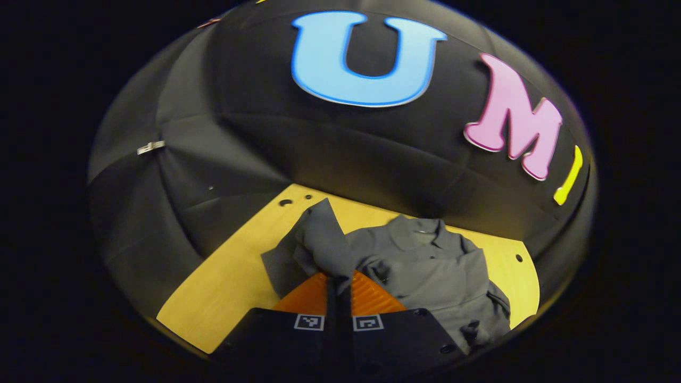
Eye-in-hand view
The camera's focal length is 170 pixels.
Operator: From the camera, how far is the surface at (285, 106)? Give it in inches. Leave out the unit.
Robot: 13.1
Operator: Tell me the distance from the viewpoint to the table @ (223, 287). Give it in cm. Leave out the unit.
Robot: 21.4
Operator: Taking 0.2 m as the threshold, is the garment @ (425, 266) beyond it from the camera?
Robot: Yes.
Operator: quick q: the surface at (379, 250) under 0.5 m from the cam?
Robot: Yes.
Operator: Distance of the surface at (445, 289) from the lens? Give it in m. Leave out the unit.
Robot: 0.275
